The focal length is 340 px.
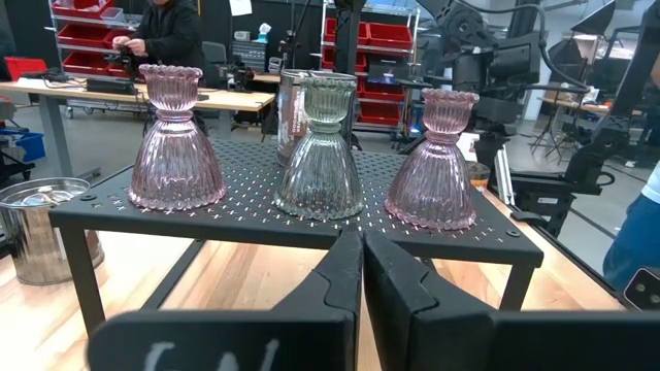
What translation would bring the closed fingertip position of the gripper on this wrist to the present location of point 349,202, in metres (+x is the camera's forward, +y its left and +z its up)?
(0.126, -0.001, 0.010)

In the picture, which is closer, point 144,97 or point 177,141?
point 177,141

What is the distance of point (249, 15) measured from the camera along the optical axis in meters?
3.478

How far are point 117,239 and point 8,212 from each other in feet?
0.407

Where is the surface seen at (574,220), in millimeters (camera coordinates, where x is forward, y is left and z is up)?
(2536, -1856, -236)

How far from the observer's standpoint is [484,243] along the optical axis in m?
0.217

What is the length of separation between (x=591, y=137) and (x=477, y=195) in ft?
2.081

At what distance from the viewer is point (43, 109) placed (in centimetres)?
219.0

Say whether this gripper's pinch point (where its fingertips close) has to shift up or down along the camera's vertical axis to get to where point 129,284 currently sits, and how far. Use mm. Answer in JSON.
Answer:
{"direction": "down", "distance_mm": 82}

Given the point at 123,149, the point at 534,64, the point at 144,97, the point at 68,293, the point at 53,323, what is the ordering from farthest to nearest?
the point at 123,149 > the point at 144,97 > the point at 534,64 > the point at 68,293 > the point at 53,323

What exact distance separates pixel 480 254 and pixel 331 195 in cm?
10.4

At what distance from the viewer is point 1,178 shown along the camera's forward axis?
2.263 m

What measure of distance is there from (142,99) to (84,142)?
6.912 ft

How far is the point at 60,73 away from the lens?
2077 millimetres

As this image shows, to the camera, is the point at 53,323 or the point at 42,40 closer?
the point at 53,323

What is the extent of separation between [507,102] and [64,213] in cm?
59.9

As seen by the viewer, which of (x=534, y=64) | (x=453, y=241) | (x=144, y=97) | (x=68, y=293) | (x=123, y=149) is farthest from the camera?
(x=123, y=149)

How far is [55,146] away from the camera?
7.565ft

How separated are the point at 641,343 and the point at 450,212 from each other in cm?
20.4

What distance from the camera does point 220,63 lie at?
2.571m

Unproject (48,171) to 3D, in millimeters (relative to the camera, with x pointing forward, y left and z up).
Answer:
(2516, 2162, 135)

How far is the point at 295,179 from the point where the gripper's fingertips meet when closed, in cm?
13.1

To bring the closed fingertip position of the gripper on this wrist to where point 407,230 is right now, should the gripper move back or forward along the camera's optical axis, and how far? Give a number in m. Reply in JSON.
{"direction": "forward", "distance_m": 0.115}

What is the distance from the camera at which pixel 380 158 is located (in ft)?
1.242

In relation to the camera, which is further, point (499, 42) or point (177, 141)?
point (499, 42)

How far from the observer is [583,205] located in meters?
2.808

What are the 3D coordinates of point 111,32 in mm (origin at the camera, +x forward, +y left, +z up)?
(3539, 2367, 1681)
